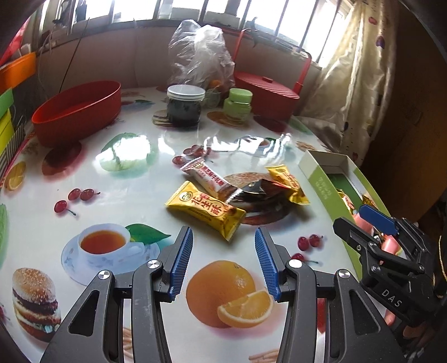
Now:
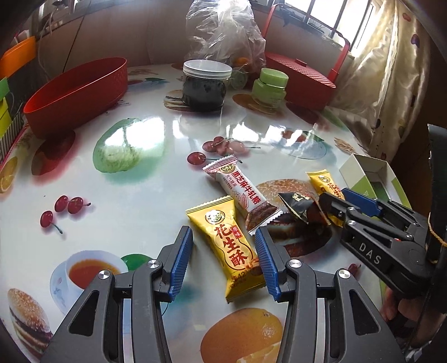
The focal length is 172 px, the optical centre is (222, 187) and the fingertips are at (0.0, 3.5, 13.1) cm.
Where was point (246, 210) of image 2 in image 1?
[214, 190]
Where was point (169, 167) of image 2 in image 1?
[158, 166]
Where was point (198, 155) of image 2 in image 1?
[180, 158]
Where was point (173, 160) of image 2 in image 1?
[160, 162]
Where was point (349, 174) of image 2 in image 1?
[306, 166]
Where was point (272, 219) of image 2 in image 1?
[235, 195]
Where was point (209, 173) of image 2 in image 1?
[185, 171]
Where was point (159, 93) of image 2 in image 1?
[148, 113]
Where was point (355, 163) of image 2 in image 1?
[309, 157]
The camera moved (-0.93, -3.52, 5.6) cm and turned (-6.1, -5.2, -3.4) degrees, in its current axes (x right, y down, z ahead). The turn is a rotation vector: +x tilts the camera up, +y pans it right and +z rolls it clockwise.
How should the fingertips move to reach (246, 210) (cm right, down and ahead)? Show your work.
In image 1: (214, 190)
Lens distortion: small
With the camera's turn undone = (214, 190) rotated by (6.1, 5.2, 3.4) degrees = (230, 172)
Disparity in y = 172 - 210 = -38 px
Pixels from centre = 172 - 187 = -15 px
Depth = (focal length * move down - pixels from centre * move ahead) / disparity = (172 * (-3.52) - (-15) * 5.6) / (-38) = (-605.44 - (-84)) / (-38) = -521.44 / (-38) = 13.7 cm
Right of the camera = (x - centre x) * depth / focal length = (246 - 222) * 13.7 / 172 = 1.9 cm
Down from the camera = (y - centre y) * depth / focal length = (210 - 187) * 13.7 / 172 = 1.8 cm
From the fingertips = (right, down, depth) - fingertips = (1.9, 1.8, 13.7) - (0.0, 3.5, 13.1) = (1.9, -1.7, 0.6) cm
Would the fingertips close on that exact spot? maybe
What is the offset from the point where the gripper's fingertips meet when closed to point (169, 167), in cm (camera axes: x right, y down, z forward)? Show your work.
In image 1: (158, 166)
Lens distortion: small
With the camera's turn undone = (158, 166) rotated by (6.1, 5.2, 3.4) degrees = (176, 145)
Disparity in y = 145 - 167 = -22 px
Pixels from centre = 145 - 187 = -42 px
Depth = (focal length * move down - pixels from centre * move ahead) / disparity = (172 * (-3.52) - (-42) * 5.6) / (-22) = (-605.44 - (-235.2)) / (-22) = -370.24 / (-22) = 16.8 cm
Right of the camera ≈ -5.3 cm
Down from the camera ≈ -2.1 cm
From the fingertips = (right, down, depth) - fingertips = (-5.3, -2.1, 16.8) - (0.0, 3.5, 13.1) = (-5.3, -5.6, 3.7) cm
Would the fingertips close on that exact spot? no
